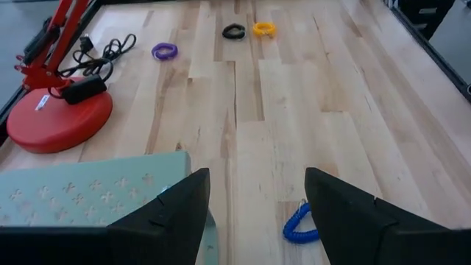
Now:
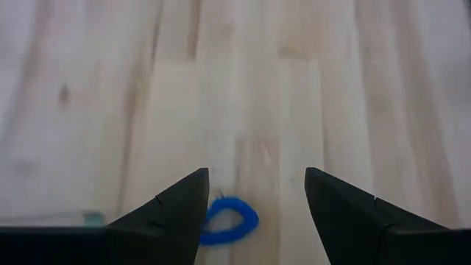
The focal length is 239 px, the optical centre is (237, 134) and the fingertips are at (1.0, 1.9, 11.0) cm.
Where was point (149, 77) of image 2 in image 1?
[235, 133]
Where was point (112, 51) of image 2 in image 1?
[208, 119]
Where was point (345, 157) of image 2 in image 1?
[390, 172]
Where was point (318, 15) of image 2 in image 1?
[339, 84]
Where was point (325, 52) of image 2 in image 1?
[351, 106]
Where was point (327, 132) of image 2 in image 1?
[370, 155]
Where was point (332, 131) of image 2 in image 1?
[373, 154]
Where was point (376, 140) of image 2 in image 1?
[410, 158]
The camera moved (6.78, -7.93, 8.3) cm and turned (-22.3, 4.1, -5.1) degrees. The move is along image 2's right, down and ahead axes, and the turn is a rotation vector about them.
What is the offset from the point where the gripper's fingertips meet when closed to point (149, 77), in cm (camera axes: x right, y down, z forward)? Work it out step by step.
In image 1: (235, 133)
Lens distortion: small
With the camera's turn undone = (235, 133) rotated by (22.3, -4.1, 5.1) degrees = (221, 34)
Shift in x = 221 − 149 = 72 px
Pixels from centre = 221 − 237 = -16 px
Depth = (focal length × move right − pixels from centre × move ahead) ÷ shift = (239 × 6.78 − (-16) × 8.3) ÷ 72 = (1620.42 − (-132.8)) ÷ 72 = 1753.22 ÷ 72 = 24.4 cm
Right of the camera = (x − centre x) × depth ÷ focal length = (149 − 237) × 24.4 ÷ 239 = -9.0 cm
Down from the camera = (y − centre y) × depth ÷ focal length = (77 − 134) × 24.4 ÷ 239 = -5.8 cm
Offset = (right, down, depth) − fingertips = (-9.0, -5.8, 24.4) − (1.0, 1.9, 11.0) = (-10.0, -7.7, 13.4) cm
Would the fingertips close on that exact spot? no
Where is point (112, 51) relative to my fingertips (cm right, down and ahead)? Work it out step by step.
In image 1: (208, 119)
Lens distortion: small
With the camera's turn undone = (208, 119) rotated by (22.3, -4.1, 5.1) degrees = (192, 13)
Shift in x = 192 − 112 = 80 px
Pixels from centre = 192 − 237 = -45 px
Depth = (focal length × move right − pixels from centre × move ahead) ÷ shift = (239 × 6.78 − (-45) × 8.3) ÷ 80 = (1620.42 − (-373.5)) ÷ 80 = 1993.92 ÷ 80 = 24.9 cm
Right of the camera ≈ -13.1 cm
Down from the camera ≈ -8.8 cm
Offset = (right, down, depth) − fingertips = (-13.1, -8.8, 24.9) − (1.0, 1.9, 11.0) = (-14.1, -10.7, 13.9) cm
Would the fingertips close on that exact spot? no
